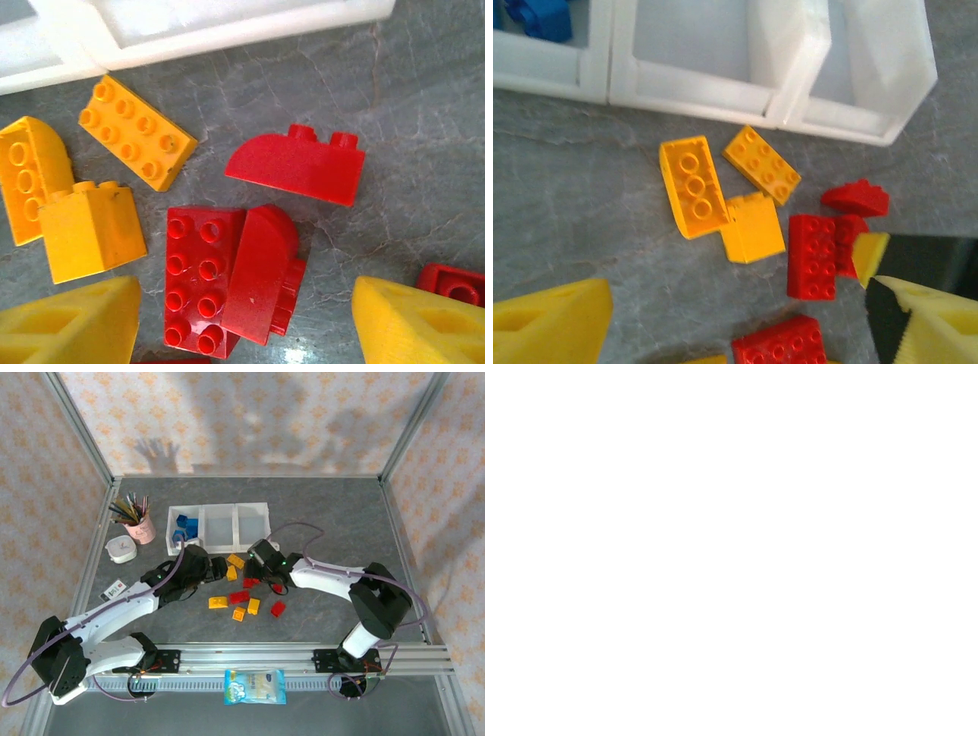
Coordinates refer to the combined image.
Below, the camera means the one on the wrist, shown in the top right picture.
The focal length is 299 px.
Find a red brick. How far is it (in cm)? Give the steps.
Position in the image: (782, 345)
Edges: (737, 339), (822, 339)
Span in the image = 822 - 737 = 85 px
Real span ≈ 6.1 cm
Depth = focal length · real span / span in the image = 299 · 6.1 / 85 = 21.5 cm
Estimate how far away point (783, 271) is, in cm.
23.7
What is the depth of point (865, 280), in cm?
16.5
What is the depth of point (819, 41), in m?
0.19
